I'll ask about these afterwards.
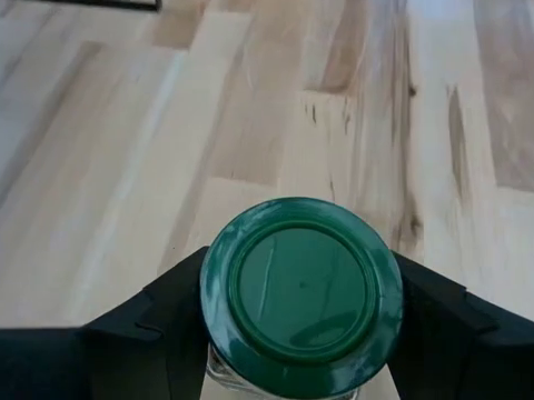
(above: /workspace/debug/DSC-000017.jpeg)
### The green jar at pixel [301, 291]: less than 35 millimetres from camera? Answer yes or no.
No

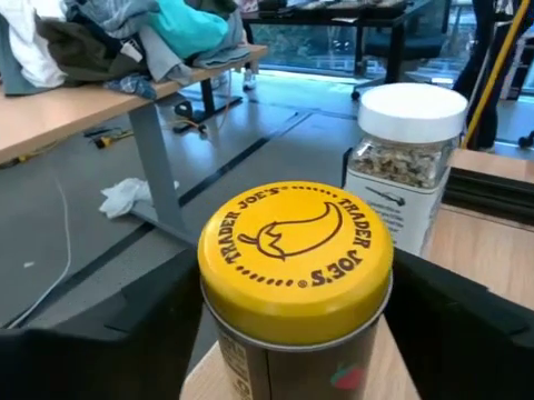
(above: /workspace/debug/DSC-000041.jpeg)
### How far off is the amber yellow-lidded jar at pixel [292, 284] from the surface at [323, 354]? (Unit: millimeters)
About 18 millimetres

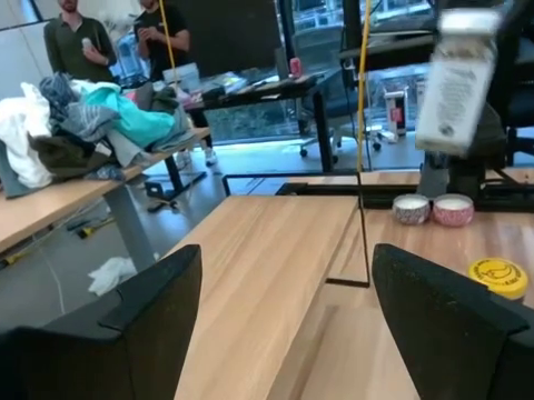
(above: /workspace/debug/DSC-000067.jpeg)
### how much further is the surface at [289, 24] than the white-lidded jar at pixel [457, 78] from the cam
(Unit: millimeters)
About 2582 millimetres

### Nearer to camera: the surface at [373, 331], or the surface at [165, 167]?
The surface at [373, 331]

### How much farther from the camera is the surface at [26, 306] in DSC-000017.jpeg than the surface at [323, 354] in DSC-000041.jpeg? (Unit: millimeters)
104 millimetres

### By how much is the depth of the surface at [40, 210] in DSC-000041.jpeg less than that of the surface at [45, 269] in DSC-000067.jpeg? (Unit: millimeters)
469 millimetres

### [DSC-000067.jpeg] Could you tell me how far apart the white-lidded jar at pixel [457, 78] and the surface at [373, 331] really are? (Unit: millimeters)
About 316 millimetres

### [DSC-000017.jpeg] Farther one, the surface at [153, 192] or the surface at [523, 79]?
The surface at [523, 79]

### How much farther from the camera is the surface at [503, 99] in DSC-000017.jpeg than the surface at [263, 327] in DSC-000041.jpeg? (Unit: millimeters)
186 millimetres

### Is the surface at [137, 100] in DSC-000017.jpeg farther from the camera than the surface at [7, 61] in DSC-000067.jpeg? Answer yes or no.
No

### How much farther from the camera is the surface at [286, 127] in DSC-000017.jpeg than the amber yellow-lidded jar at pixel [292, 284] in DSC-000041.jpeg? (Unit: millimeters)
170 millimetres

